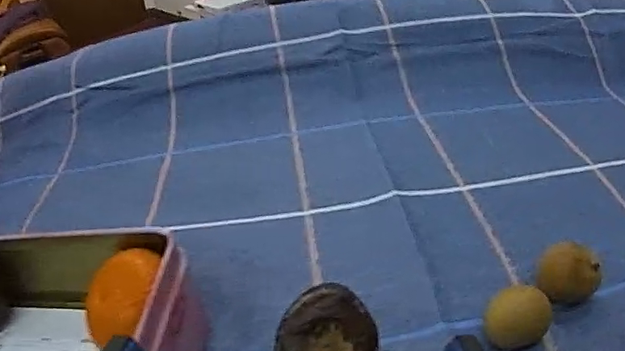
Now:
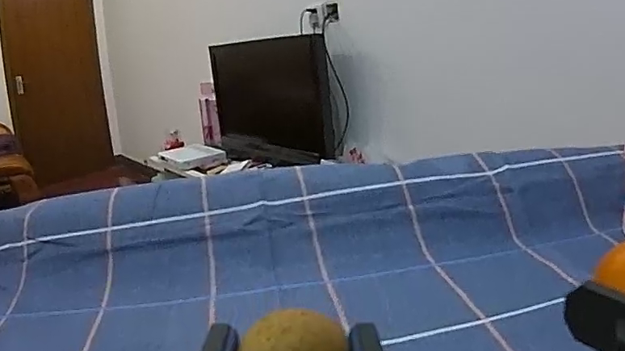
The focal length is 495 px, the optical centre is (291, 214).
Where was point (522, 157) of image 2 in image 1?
[607, 3]
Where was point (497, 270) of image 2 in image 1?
[595, 116]
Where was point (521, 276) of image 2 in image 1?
[621, 124]
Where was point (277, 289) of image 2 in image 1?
[366, 123]
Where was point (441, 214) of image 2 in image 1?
[531, 51]
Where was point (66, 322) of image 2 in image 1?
[130, 172]
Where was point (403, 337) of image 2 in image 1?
[514, 178]
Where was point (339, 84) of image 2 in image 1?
out of view
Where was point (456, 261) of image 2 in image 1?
[551, 102]
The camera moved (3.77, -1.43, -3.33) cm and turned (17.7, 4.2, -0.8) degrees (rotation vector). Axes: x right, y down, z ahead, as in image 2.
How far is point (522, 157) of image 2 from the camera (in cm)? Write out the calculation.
Same point in image 1: (607, 3)
Lens distortion: too large to triangulate
Depth ≈ 45.7 cm
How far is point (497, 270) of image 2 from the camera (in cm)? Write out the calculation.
Same point in image 1: (595, 116)
Lens distortion: too large to triangulate
Depth ≈ 36.6 cm
